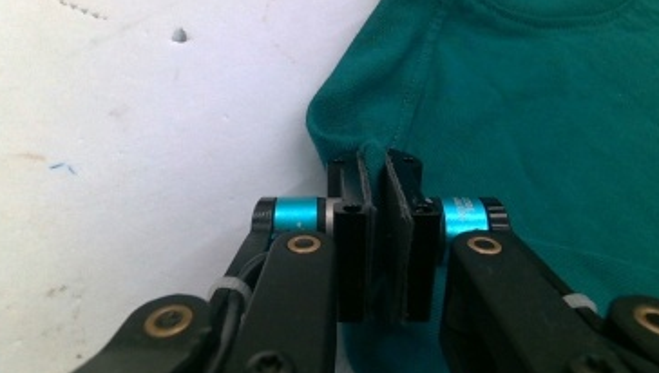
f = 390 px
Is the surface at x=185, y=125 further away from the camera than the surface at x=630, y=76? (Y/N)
N

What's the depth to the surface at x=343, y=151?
I'd estimate 100 mm.

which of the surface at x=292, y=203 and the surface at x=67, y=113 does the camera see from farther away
I'd go with the surface at x=67, y=113.

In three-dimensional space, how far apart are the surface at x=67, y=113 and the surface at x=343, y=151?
Just about 85 mm.

